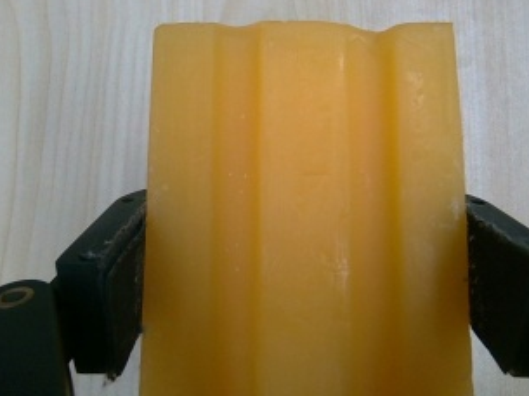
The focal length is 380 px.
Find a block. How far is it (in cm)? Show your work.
Location: (304, 214)
Edges: (146, 208), (463, 208)
Size in the image = 463 − 146 = 317 px
Physical size ≈ 6.4 cm
Depth = focal length × physical size ÷ size in the image = 380 × 6.4 ÷ 317 = 7.7 cm
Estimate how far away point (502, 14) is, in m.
0.176
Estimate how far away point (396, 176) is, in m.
0.075
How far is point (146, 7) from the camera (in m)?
0.182
